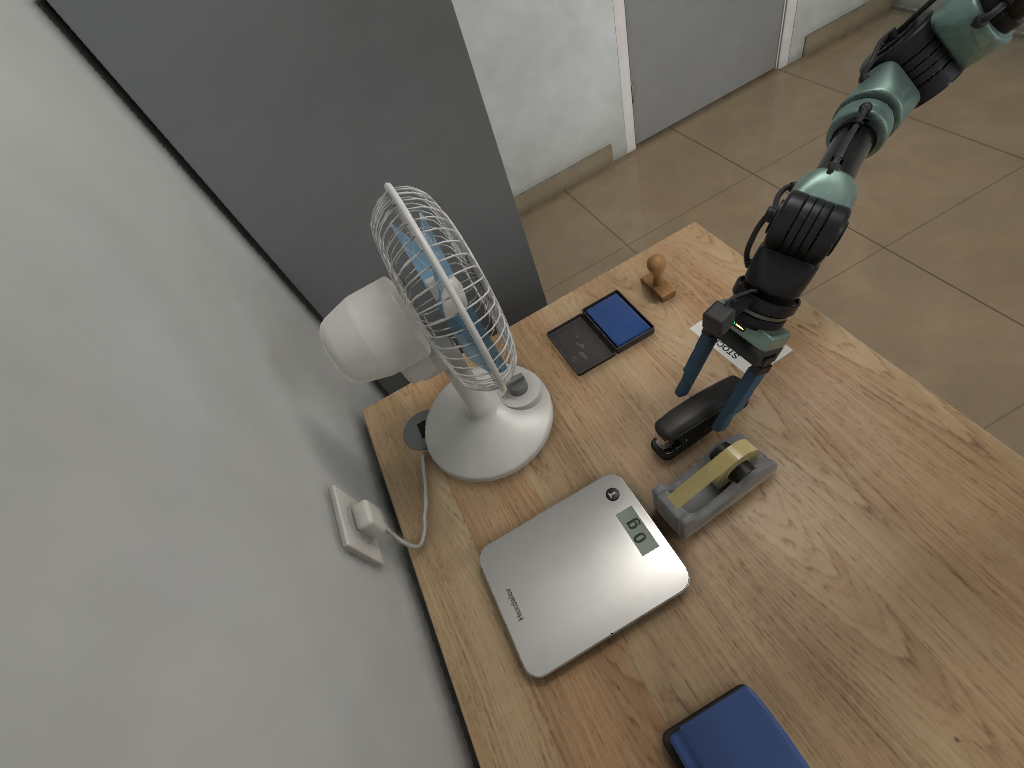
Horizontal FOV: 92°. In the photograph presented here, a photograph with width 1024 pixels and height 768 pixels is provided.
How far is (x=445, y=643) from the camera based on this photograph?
24.30 inches

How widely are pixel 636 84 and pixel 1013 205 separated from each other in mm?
1398

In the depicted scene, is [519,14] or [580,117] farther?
[580,117]

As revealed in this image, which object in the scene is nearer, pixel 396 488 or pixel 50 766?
pixel 50 766

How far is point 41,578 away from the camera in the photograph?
229 mm

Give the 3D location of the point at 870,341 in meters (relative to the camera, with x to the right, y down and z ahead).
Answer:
(1.065, -0.126, 1.465)

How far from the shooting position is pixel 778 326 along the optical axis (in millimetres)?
536

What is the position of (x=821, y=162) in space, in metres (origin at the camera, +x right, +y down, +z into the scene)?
(0.333, -0.238, 0.531)

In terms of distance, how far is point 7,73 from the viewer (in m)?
0.428

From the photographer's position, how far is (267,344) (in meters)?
0.659

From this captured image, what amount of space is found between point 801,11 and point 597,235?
4.624ft

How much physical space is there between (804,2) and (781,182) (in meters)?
0.956

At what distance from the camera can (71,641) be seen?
0.227m

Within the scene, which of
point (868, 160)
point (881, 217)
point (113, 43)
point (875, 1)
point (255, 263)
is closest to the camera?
point (113, 43)

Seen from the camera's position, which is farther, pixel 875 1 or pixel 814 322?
pixel 875 1

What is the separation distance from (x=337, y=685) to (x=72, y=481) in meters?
0.249

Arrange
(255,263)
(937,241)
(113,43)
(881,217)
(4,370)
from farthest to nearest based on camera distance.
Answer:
(881,217), (937,241), (255,263), (113,43), (4,370)

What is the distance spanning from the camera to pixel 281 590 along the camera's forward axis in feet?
1.301

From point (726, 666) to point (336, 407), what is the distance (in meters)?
0.635

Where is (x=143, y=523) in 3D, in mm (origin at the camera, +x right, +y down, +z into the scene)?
(-226, 86, 303)

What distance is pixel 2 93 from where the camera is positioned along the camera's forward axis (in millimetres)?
405

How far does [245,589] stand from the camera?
0.357 m

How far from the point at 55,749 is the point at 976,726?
679 millimetres
